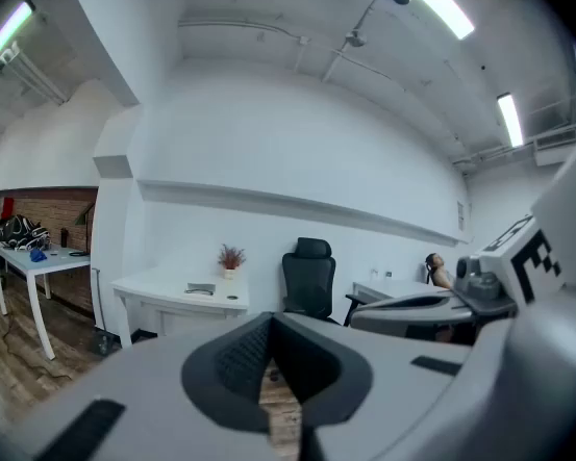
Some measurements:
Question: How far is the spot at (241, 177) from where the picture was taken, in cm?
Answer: 118.2 cm

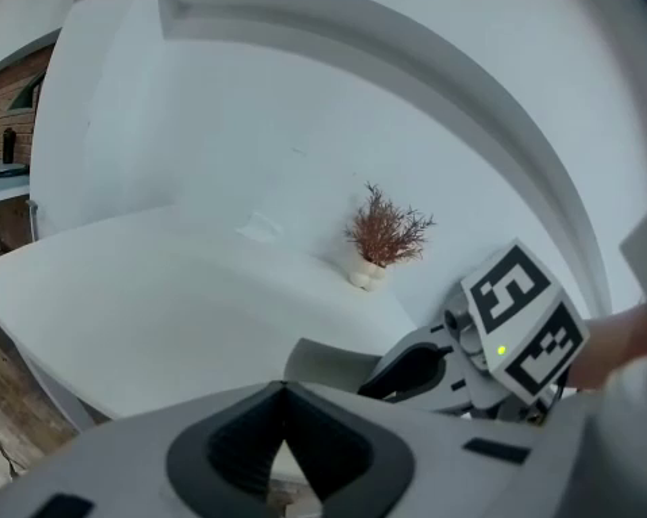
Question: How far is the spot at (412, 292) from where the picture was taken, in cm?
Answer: 75.9 cm

